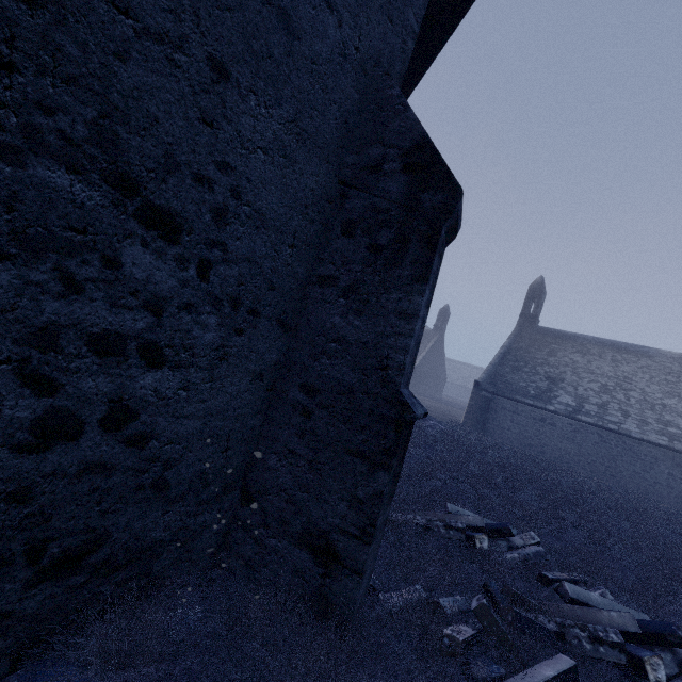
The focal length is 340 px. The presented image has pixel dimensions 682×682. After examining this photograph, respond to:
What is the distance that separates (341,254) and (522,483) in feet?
32.9

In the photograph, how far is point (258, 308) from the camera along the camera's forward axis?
9.03 feet

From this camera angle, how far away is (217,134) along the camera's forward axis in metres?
2.17

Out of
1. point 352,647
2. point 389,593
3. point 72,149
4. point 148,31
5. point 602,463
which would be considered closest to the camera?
point 72,149

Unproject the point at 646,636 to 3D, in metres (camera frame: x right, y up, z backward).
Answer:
(3.44, -3.33, -3.84)

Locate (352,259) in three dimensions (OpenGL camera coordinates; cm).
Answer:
(10, 72, -302)

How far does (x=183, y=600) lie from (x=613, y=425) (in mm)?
23179

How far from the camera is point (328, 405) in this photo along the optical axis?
2.96m

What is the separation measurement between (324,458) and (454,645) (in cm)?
191

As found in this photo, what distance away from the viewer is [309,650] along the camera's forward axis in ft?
7.96

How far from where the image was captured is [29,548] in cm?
190

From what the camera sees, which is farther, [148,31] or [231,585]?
[231,585]

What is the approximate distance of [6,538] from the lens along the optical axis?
1.80 metres

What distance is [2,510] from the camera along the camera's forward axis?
1.76m

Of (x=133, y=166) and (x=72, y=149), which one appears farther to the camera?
(x=133, y=166)

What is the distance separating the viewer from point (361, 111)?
3109mm

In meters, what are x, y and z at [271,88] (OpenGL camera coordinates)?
(-0.49, 1.76, -2.38)

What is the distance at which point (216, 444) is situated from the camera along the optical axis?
9.02 ft

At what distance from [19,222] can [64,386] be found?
0.84 m

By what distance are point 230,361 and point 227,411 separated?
42 cm

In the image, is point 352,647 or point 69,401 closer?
point 69,401

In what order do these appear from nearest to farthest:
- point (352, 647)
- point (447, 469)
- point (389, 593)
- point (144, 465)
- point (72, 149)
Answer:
point (72, 149), point (144, 465), point (352, 647), point (389, 593), point (447, 469)

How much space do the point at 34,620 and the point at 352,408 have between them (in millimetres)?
2353
